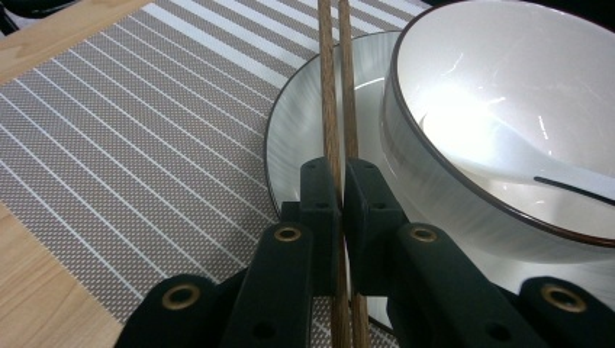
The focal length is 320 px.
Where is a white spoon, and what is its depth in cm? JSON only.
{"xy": [479, 142], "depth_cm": 14.7}
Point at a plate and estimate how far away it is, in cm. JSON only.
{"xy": [293, 139], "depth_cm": 16.5}
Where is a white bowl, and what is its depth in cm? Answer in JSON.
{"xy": [509, 60], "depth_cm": 14.7}
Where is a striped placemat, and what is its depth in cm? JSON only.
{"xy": [134, 119], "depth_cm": 19.1}
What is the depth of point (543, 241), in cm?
8.9
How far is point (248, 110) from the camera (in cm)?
19.8
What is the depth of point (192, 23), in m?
0.241
